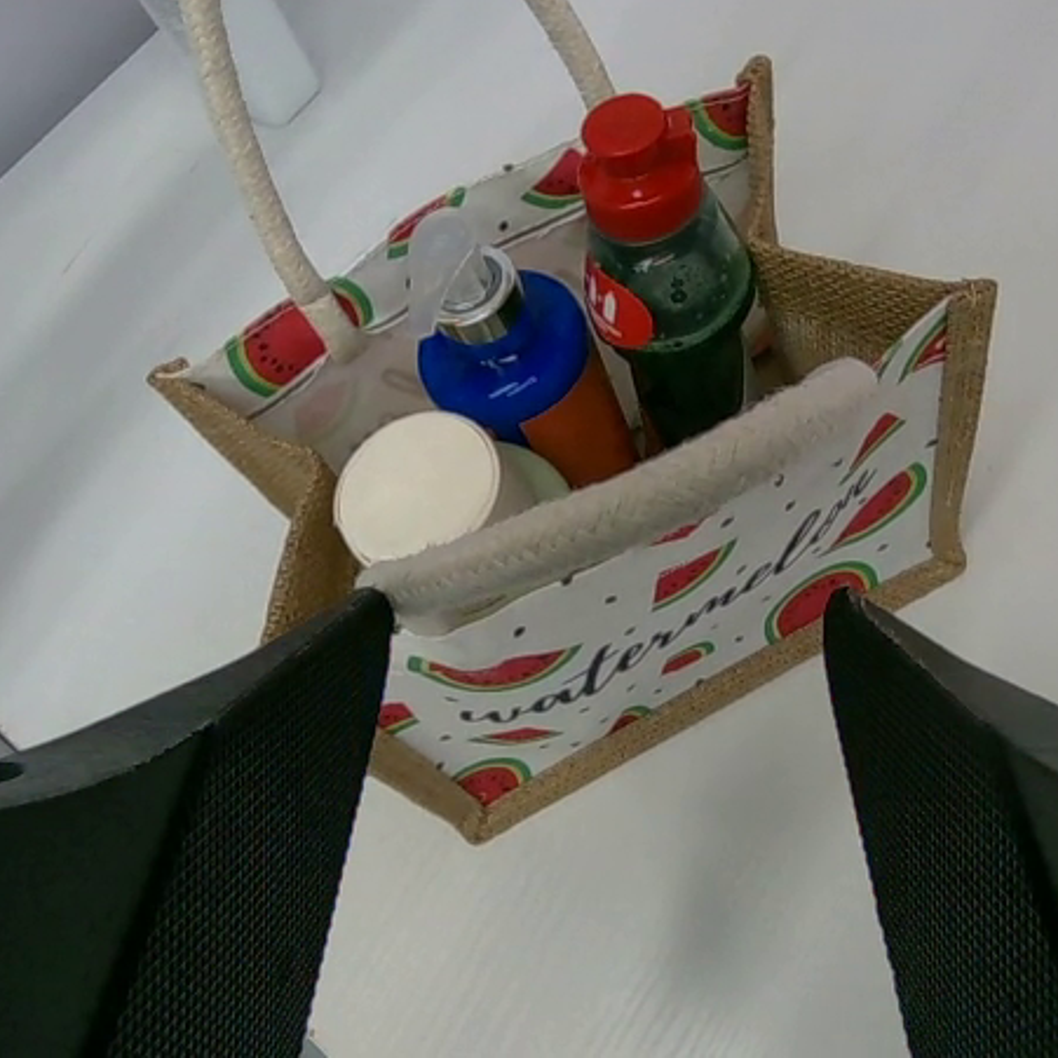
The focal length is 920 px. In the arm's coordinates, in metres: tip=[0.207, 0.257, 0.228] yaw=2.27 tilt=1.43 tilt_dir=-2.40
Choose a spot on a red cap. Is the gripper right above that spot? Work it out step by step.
Red cap: pixel (639, 172)
Spot straight below the gripper: (757, 839)
Offset right in the image ≈ 0.002 m
Offset up in the image ≈ 0.119 m
Image right, in the arm's axes = (cos(yaw), sin(yaw)) = (cos(2.27), sin(2.27)) = (-0.644, 0.765)
Image up, in the arm's axes = (-sin(yaw), cos(yaw)) = (-0.765, -0.644)
Move = offset right * image right + offset up * image up = 0.002 * (-0.644, 0.765) + 0.119 * (-0.765, -0.644) = (-0.092, -0.075) m
New position = tip + move = (0.207, 0.257) + (-0.092, -0.075) = (0.115, 0.182) m
Distance to move = sqrt((-0.092)^2 + (-0.075)^2) = 0.119 m
Lined up (within 0.02 m)? 0.119 >= 0.02, so no
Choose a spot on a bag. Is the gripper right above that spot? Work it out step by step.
Bag: pixel (669, 587)
Spot straight below the gripper: (757, 839)
Offset right in the image ≈ -0.007 m
Offset up in the image ≈ 0.045 m
Image right, in the arm's axes = (cos(yaw), sin(yaw)) = (cos(2.27), sin(2.27)) = (-0.644, 0.765)
Image up, in the arm's axes = (-sin(yaw), cos(yaw)) = (-0.765, -0.644)
Move = offset right * image right + offset up * image up = -0.007 * (-0.644, 0.765) + 0.045 * (-0.765, -0.644) = (-0.030, -0.034) m
New position = tip + move = (0.207, 0.257) + (-0.030, -0.034) = (0.177, 0.223) m
Distance to move = sqrt((-0.030)^2 + (-0.034)^2) = 0.045 m
Lined up (within 0.02 m)? 0.045 >= 0.02, so no
